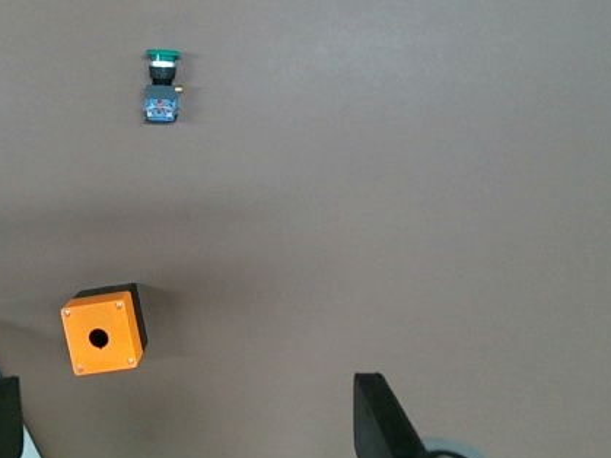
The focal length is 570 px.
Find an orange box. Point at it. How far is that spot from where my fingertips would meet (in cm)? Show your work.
Where the fingertips would meet: at (187, 382), depth: about 16.4 cm
Orange box: at (102, 321), depth: about 61.2 cm
Forward = object depth - fingertip depth = 61.2 - 16.4 = 44.8 cm
Right of the fingertips: about -12.2 cm
Down from the fingertips: about 9.7 cm
Total distance = sqrt(forward^2 + right^2 + down^2) = sqrt(44.8^2 + (-12.2)^2 + 9.7^2) = 47.4 cm
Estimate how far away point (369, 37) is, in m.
0.617
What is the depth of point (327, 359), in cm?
66.6
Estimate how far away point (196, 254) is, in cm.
66.0
